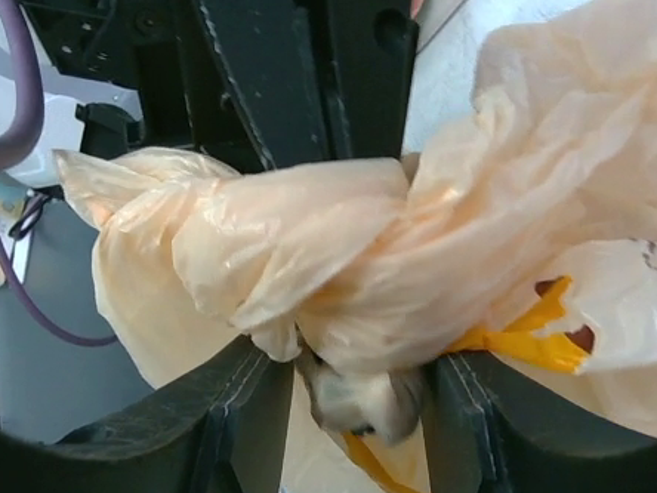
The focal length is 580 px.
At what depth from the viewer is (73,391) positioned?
0.660 metres

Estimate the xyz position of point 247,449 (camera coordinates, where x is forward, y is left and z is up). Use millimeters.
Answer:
(94, 13, -32)

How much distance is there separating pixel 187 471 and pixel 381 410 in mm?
53

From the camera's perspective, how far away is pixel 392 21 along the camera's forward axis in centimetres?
11.6

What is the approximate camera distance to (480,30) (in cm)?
39.2

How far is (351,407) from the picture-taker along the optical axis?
0.111 meters

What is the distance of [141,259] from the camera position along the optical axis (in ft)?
0.390

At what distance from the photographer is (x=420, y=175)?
0.111 m

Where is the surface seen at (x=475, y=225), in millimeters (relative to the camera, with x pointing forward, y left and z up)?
(106, -27, 4)

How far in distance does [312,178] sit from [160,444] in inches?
2.21

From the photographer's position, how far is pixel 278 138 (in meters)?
0.112

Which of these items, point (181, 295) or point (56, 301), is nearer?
point (181, 295)

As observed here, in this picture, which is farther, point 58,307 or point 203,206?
point 58,307

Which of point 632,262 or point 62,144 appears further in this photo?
point 62,144

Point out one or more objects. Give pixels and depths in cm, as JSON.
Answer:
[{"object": "knot", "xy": [329, 231], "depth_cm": 10.0}]

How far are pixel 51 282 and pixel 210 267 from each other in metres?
0.748

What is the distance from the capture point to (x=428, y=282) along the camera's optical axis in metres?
0.103
